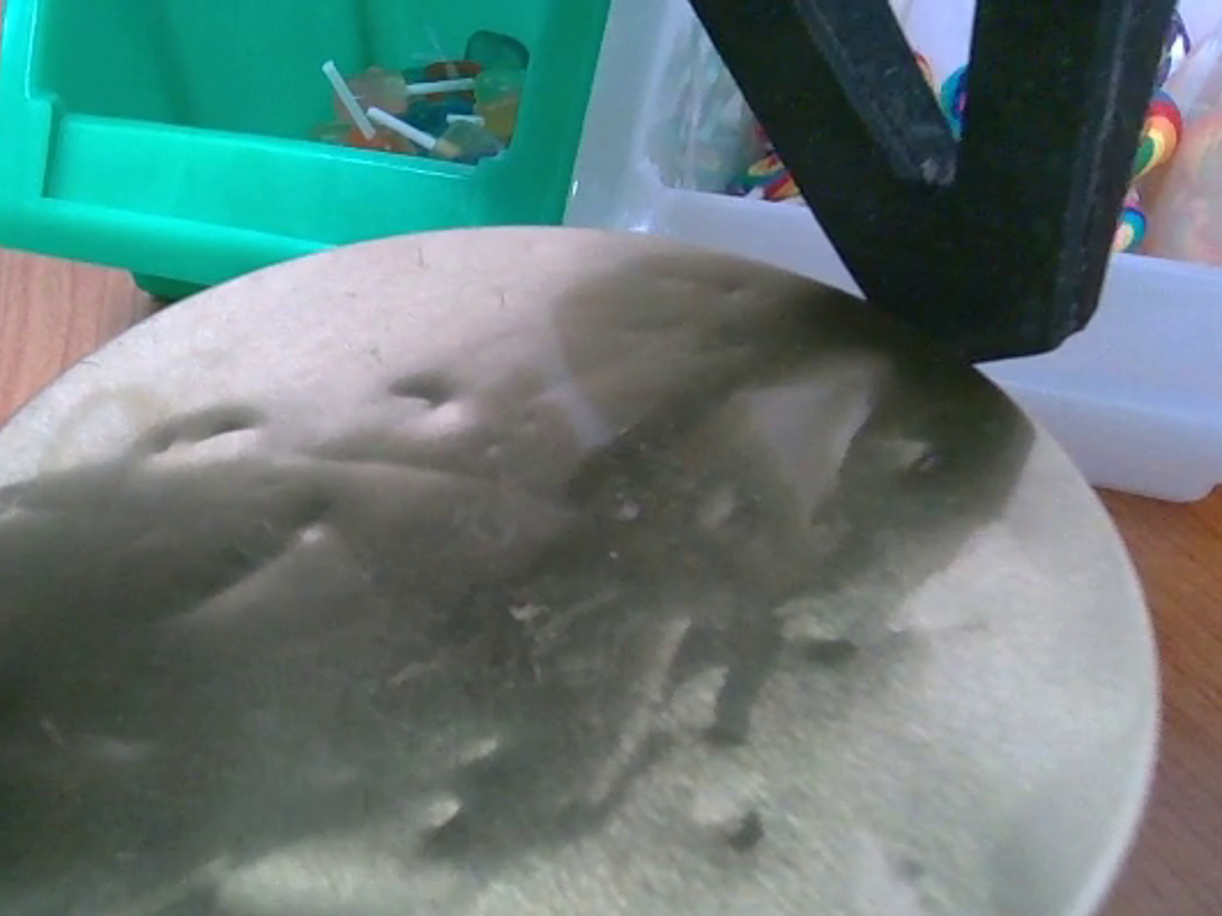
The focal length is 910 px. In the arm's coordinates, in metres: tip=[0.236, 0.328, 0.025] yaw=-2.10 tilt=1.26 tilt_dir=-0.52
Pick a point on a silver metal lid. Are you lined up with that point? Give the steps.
Silver metal lid: pixel (491, 666)
Spot straight below the gripper: (510, 870)
Gap right in the picture ≈ 0.001 m
Gap up in the picture ≈ -0.009 m (measured in the arm's xy plane; from this camera angle, the point appears above the landing spot)
Picture right, in the arm's axes = (cos(yaw), sin(yaw)) = (cos(-2.10), sin(-2.10)) = (-0.505, -0.863)
Picture up, in the arm's axes = (-sin(yaw), cos(yaw)) = (0.863, -0.505)
Move = gap right × picture right + gap up × picture up = 0.001 × (-0.505, -0.863) + (-0.009) × (0.863, -0.505) = (-0.008, 0.004) m
New position = tip + move = (0.236, 0.328) + (-0.008, 0.004) = (0.228, 0.332) m
Length of the move = √((-0.008)² + 0.004²) = 0.009 m
Lined up (within 0.02 m)? 0.009 < 0.02, so yes
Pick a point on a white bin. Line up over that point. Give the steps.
White bin: pixel (1135, 397)
Spot straight below the gripper: (510, 870)
Gap right in the picture ≈ 0.086 m
Gap up in the picture ≈ 0.059 m
Picture right, in the arm's axes = (cos(yaw), sin(yaw)) = (cos(-2.10), sin(-2.10)) = (-0.505, -0.863)
Picture up, in the arm's axes = (-sin(yaw), cos(yaw)) = (0.863, -0.505)
Move = gap right × picture right + gap up × picture up = 0.086 × (-0.505, -0.863) + 0.059 × (0.863, -0.505) = (0.007, -0.104) m
New position = tip + move = (0.236, 0.328) + (0.007, -0.104) = (0.243, 0.224) m
Length of the move = √(0.007² + (-0.104)²) = 0.104 m
Lined up already (within 0.02 m)? 0.104 ≥ 0.02, so no
